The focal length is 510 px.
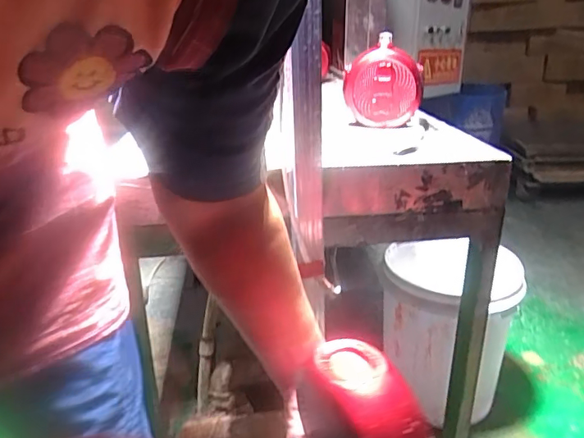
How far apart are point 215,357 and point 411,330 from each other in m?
0.457

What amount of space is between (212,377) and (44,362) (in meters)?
0.759

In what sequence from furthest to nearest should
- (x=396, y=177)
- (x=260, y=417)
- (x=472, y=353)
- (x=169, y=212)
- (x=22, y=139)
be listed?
(x=260, y=417)
(x=472, y=353)
(x=396, y=177)
(x=169, y=212)
(x=22, y=139)

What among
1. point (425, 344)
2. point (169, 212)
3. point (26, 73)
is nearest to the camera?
point (26, 73)

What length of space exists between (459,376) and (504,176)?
1.095 ft

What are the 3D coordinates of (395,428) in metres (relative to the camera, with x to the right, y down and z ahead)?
(0.072, 0.145, 0.351)

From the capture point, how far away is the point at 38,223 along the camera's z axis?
0.435 meters

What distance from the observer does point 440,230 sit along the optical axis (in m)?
0.690

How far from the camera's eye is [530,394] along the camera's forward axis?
117.7 centimetres

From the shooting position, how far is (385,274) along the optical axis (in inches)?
44.58

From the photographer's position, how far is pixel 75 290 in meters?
0.477

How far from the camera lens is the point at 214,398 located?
1.186 meters

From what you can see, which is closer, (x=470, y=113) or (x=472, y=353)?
(x=472, y=353)

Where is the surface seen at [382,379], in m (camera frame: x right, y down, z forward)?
(0.067, 0.117, 0.371)

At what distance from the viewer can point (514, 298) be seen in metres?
1.052

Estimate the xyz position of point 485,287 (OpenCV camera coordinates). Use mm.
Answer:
(292, 103, 759)

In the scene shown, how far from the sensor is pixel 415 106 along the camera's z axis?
86.9 cm

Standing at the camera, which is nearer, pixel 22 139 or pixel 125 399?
pixel 22 139

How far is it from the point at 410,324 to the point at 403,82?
0.509 m

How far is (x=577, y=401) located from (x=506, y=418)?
197 mm

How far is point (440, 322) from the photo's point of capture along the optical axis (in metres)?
1.008

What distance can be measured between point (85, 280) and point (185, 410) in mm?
834

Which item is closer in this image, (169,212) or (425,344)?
(169,212)
